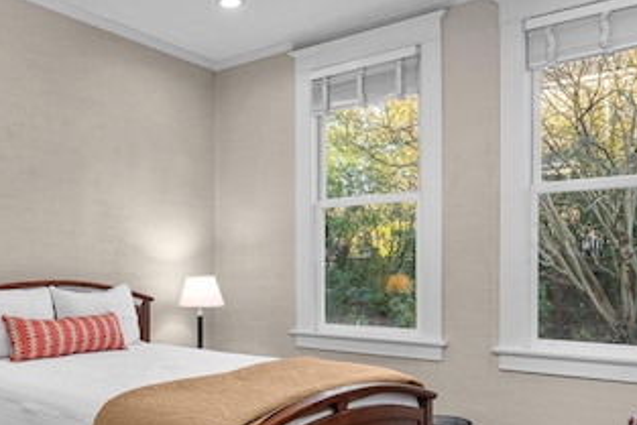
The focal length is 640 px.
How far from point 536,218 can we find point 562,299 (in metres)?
0.49

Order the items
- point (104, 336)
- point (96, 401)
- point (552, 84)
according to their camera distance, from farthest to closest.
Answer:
point (552, 84), point (104, 336), point (96, 401)

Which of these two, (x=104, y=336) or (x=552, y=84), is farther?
(x=552, y=84)

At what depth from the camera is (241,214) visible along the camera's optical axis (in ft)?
16.7

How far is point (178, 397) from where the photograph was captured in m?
2.19

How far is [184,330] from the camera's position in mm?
4826

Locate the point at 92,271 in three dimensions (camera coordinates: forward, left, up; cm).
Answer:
(409, 153, -40)

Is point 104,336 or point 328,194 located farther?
point 328,194

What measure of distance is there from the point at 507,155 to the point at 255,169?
6.18 feet

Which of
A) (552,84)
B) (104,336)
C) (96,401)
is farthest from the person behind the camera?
(552,84)

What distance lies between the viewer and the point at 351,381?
2.58 m

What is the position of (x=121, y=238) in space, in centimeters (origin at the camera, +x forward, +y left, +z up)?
(433, 140, -19)

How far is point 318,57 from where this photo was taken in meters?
4.76

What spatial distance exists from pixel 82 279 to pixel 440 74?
2.64 meters

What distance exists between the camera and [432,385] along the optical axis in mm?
4148

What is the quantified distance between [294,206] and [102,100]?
5.19 ft

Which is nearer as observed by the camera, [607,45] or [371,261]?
[607,45]

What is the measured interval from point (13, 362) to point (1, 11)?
6.91 ft

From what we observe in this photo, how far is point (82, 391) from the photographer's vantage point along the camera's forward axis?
2322 millimetres

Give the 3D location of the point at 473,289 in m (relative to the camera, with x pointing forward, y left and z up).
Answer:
(4.06, -0.90, -0.48)

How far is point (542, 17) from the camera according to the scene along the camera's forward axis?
3978 mm

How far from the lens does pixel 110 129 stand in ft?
14.2

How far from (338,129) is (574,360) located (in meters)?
2.18
